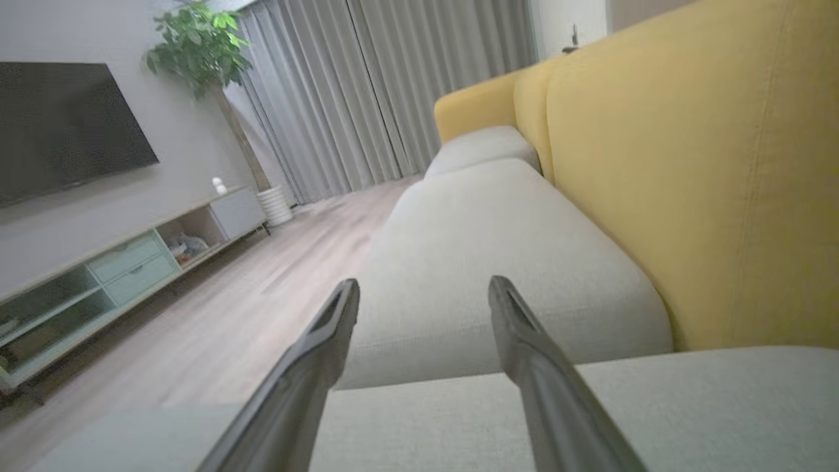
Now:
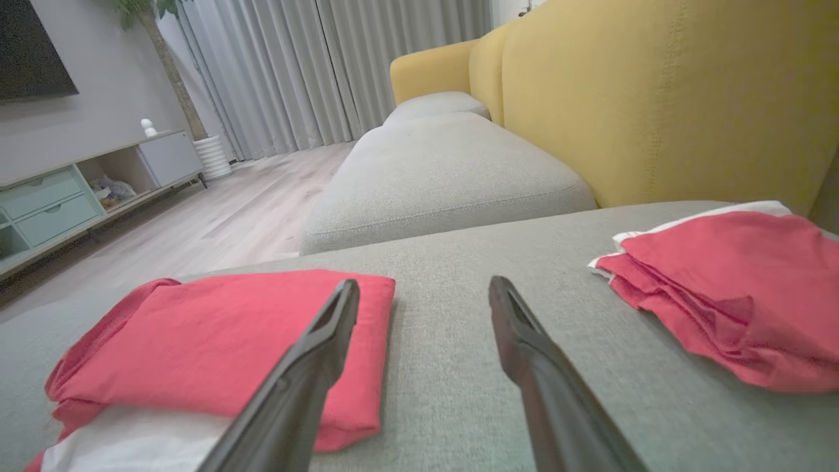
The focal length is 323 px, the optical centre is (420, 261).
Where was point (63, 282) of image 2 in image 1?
[143, 338]
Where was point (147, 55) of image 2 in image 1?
[217, 120]
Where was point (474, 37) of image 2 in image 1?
[518, 62]
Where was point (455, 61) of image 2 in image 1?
[499, 94]
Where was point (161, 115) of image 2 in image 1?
[230, 171]
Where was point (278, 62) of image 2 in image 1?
[330, 112]
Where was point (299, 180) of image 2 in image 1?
[351, 226]
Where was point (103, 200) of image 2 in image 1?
[180, 256]
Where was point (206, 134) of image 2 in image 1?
[269, 184]
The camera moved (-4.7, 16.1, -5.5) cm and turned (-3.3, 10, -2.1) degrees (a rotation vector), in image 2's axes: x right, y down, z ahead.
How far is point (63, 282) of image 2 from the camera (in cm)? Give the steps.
Same point in image 1: (143, 338)
Lens distortion: too large to triangulate
Estimated depth ≈ 148.3 cm
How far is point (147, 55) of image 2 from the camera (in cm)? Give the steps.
Same point in image 1: (217, 120)
Lens distortion: too large to triangulate
Estimated depth ≈ 259.0 cm
